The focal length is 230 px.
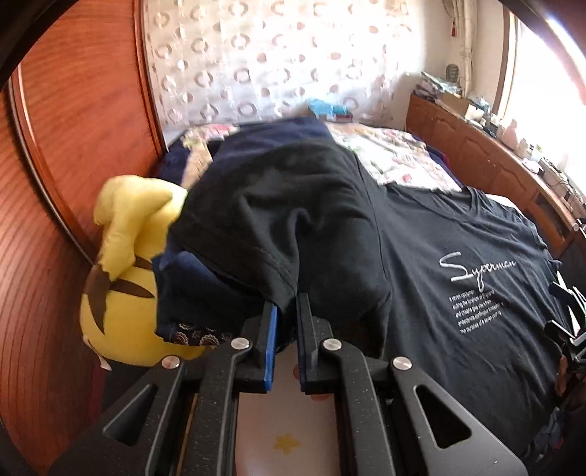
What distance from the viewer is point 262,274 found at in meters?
0.12

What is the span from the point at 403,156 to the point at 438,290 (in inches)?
40.48

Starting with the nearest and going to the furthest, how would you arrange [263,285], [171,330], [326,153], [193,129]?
1. [263,285]
2. [171,330]
3. [326,153]
4. [193,129]

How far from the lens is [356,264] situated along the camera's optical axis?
0.14 m

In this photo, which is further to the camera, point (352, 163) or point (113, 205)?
point (113, 205)

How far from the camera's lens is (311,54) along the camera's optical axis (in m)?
1.31

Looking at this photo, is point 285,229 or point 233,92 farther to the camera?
point 233,92

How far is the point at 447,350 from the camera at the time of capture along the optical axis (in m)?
0.17

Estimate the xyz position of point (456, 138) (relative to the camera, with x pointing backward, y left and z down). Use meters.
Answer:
(-1.232, -1.306, -0.837)

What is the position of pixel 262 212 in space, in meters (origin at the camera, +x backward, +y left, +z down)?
(-0.156, 0.017, -0.024)

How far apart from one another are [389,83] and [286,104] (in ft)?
3.17

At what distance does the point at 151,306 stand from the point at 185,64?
190.5 centimetres

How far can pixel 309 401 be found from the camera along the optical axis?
153 mm

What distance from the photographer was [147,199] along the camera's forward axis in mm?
319

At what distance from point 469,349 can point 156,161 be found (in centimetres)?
122.0

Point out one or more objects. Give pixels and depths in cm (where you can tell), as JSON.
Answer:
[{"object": "navy garment", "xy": [194, 289], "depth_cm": 12.8}, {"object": "black T-shirt", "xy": [458, 256], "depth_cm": 24.2}, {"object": "wooden wardrobe", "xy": [66, 154]}, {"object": "yellow plush toy", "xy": [125, 264], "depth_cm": 28.0}, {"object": "floral bedspread", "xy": [399, 157], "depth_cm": 97.2}]

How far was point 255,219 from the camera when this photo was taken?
0.484 ft

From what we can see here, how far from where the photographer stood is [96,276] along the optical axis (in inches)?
9.91
